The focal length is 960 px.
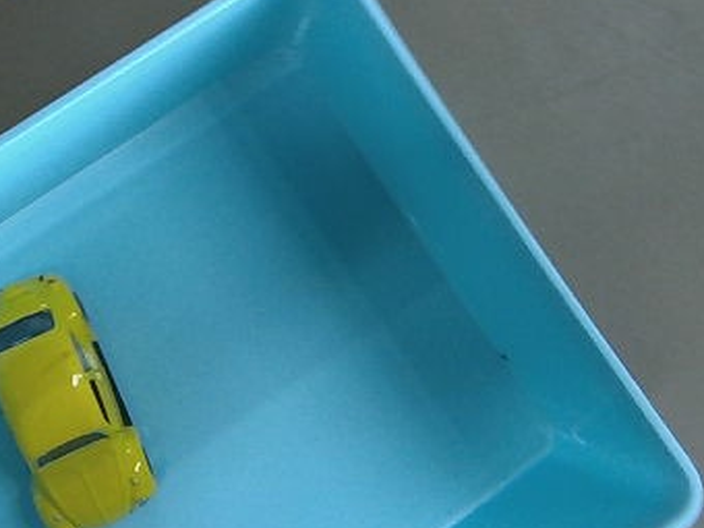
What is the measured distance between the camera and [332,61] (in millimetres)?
400

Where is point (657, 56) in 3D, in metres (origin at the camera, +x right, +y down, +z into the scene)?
(0.145, -0.099, 0.466)

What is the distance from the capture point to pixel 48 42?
1.360ft

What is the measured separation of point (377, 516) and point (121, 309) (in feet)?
0.473

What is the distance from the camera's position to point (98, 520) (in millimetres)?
391

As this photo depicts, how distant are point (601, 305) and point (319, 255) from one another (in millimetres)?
133

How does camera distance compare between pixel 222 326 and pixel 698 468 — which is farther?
pixel 698 468

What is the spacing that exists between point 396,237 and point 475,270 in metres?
0.045

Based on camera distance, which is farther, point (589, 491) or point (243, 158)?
point (243, 158)

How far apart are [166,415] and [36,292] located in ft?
0.260

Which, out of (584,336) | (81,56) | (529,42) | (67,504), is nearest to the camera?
(584,336)

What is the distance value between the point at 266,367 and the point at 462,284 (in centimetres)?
9.5

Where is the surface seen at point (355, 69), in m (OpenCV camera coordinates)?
(0.001, -0.079, 0.386)

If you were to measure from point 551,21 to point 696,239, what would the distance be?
0.401ft

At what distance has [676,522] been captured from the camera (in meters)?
0.349

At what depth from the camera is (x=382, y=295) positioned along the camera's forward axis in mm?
438

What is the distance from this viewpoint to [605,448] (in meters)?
0.404

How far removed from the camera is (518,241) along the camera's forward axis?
35.3 centimetres

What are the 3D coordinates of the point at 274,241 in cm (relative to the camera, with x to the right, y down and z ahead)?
(-3.5, -1.0, 43.0)

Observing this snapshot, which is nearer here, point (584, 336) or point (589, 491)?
point (584, 336)

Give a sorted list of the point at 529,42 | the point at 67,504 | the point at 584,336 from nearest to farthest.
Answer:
the point at 584,336, the point at 67,504, the point at 529,42

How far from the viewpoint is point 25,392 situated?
0.371 m

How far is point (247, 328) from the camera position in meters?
0.427
